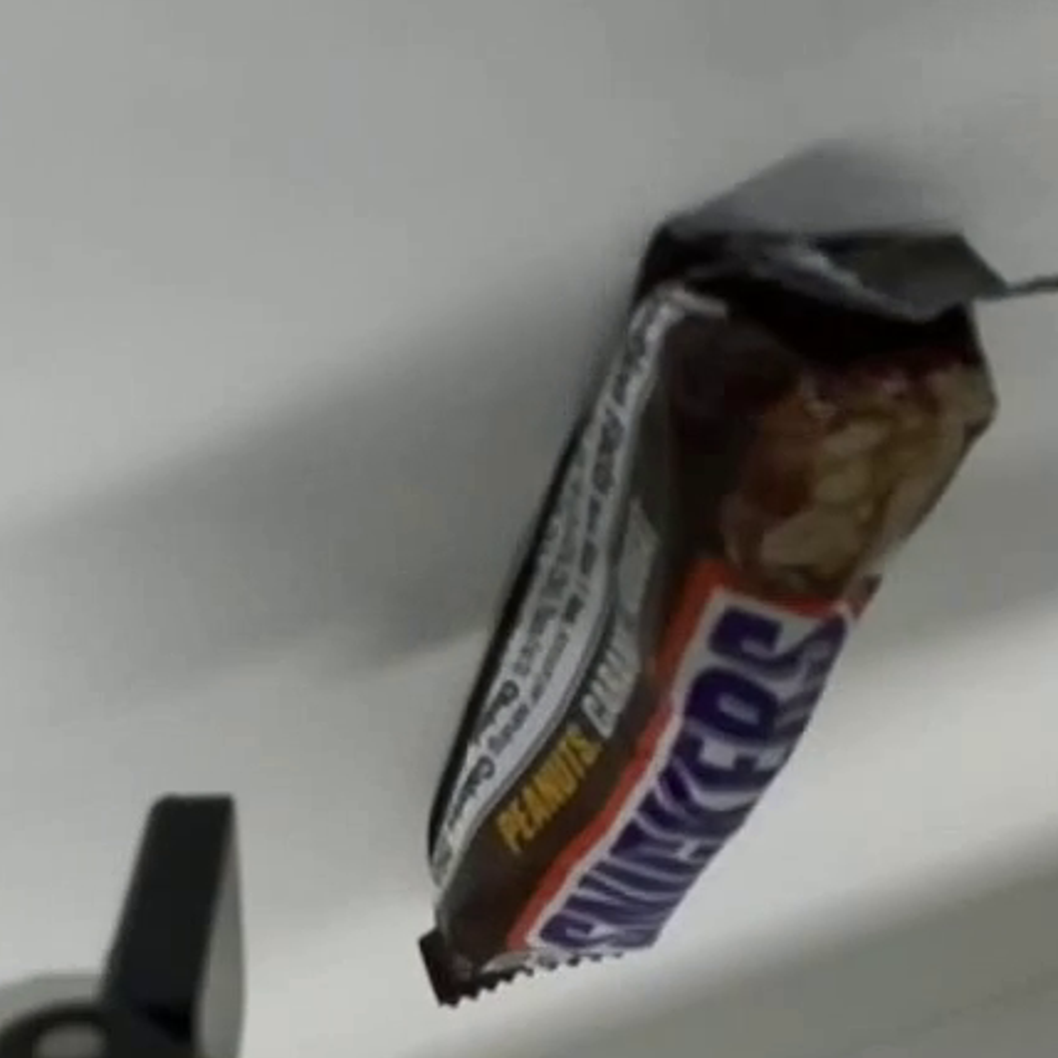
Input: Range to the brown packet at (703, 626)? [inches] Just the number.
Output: 7.0
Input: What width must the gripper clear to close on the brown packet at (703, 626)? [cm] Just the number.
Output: 3.6
